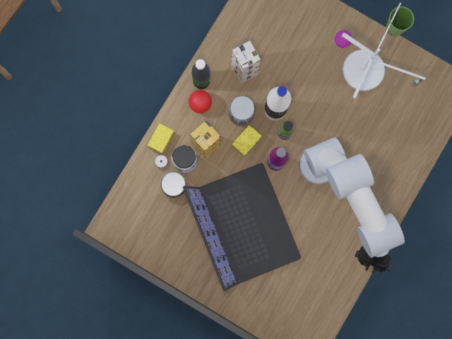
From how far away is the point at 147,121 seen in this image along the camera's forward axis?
3697mm

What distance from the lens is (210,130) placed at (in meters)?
2.62

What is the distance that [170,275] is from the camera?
276.0 centimetres

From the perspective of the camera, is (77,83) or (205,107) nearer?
(205,107)

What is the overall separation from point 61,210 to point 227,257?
1.15m

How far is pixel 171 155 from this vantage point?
8.904 feet

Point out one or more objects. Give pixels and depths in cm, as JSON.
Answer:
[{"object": "box", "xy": [245, 61], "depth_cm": 263.7}]

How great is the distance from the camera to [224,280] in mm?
2584

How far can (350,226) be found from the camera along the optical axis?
2.79 meters

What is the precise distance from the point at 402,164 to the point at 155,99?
130.9 cm

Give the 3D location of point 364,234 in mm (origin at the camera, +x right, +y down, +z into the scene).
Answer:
(400, 187, 2409)

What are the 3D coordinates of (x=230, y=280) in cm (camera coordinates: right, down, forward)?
(1.5, 35.6, 266.0)

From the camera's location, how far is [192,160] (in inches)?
106.01

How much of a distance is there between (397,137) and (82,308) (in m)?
1.59

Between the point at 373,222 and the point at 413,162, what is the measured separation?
0.51 meters

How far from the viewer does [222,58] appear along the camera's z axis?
112.27 inches
